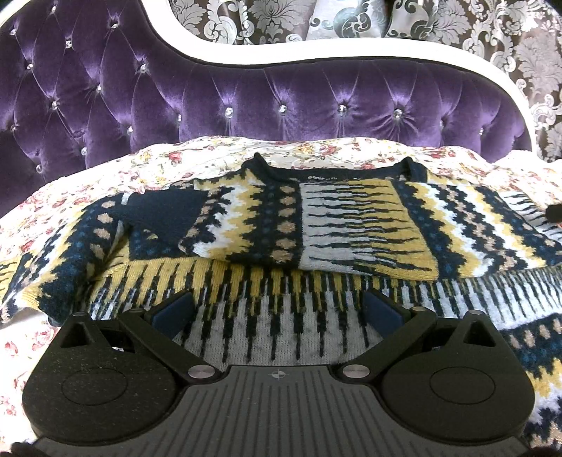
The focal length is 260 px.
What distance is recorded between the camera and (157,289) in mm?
138

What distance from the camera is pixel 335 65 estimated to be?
0.34 meters

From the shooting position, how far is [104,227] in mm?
155

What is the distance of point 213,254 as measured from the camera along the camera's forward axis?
153mm

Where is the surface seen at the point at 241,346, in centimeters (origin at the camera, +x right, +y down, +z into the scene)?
(-1.6, 5.0, 10.8)

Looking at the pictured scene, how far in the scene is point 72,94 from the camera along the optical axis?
1.017ft

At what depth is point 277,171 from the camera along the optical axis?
0.847 ft

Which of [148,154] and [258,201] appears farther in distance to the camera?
[148,154]

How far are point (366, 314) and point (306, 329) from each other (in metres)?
0.03

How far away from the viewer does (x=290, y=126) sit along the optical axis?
1.275 ft

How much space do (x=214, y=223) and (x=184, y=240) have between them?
0.03 meters

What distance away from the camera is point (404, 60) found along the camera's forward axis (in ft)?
1.04

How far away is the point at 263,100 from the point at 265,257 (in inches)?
12.64

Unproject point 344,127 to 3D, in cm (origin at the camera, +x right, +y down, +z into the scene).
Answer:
(10.4, -16.7, 37.4)

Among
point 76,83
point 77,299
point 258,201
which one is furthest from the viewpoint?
point 76,83

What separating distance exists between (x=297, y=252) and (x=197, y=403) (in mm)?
111

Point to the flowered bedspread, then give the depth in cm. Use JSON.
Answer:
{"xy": [70, 197], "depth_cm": 26.5}

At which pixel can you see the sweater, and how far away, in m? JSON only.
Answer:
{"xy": [316, 225], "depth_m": 0.172}

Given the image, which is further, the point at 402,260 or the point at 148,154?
the point at 148,154
